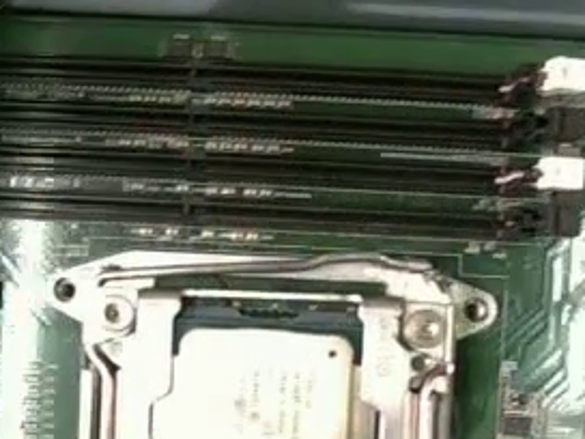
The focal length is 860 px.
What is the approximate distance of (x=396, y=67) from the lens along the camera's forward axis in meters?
0.199

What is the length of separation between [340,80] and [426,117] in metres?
0.021

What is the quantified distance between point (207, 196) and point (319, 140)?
28mm

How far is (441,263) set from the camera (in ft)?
0.650

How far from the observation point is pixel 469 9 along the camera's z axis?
0.642 ft

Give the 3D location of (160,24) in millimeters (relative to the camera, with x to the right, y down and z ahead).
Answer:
(-30, -44, 201)

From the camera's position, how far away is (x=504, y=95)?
198 millimetres

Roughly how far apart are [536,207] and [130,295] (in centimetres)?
9.2

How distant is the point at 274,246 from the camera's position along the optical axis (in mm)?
196

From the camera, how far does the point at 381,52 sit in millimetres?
202

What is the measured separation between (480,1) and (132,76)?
3.07 inches

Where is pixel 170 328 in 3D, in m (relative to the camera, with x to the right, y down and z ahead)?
(-0.027, 0.024, 0.187)

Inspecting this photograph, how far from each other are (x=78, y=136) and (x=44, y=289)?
3.6cm

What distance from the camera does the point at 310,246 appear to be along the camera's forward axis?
19.7cm

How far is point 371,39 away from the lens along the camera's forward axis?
20.2cm

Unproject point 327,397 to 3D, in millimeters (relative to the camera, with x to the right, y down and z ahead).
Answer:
(8, 39, 186)

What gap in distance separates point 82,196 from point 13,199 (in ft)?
0.054

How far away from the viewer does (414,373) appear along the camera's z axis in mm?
190
